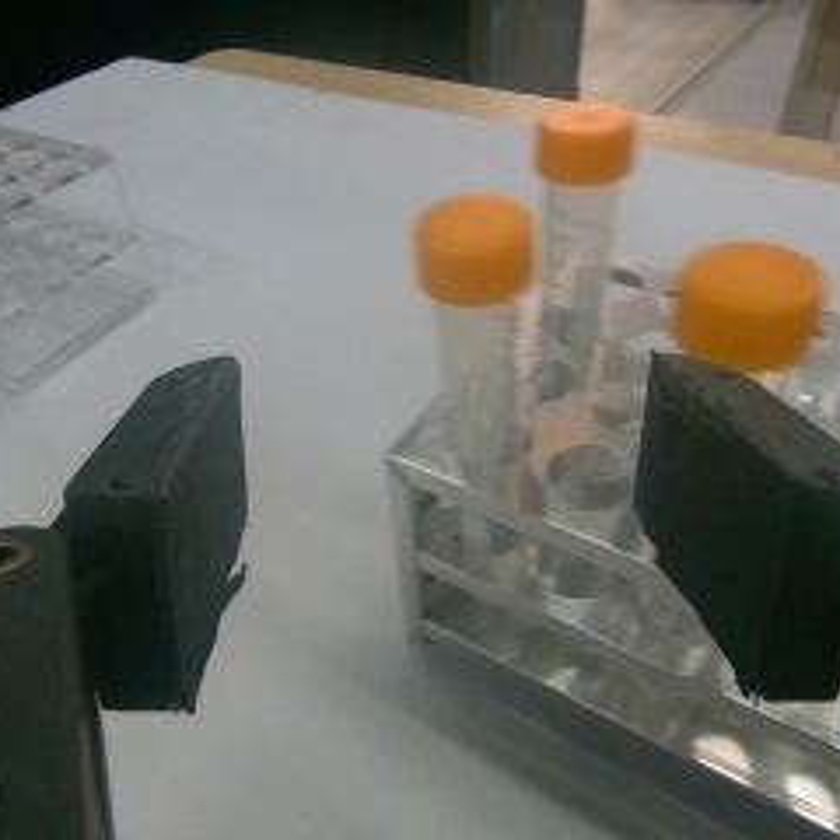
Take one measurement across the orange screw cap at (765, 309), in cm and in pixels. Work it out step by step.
Real span: about 1.9 cm
Edge pixels: (682, 285), (813, 323)
Span in the image = sqrt((813 - 682)^2 + (323 - 285)^2) = 136 px
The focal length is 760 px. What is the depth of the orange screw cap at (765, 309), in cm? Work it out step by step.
Depth = focal length * real span / span in the image = 760 * 1.9 / 136 = 10.6 cm
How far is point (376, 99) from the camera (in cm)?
57.5
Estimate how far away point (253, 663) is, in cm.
21.4
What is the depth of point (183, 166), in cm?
46.4
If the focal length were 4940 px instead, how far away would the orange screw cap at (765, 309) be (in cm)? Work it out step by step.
Depth = focal length * real span / span in the image = 4940 * 1.9 / 136 = 69.0 cm
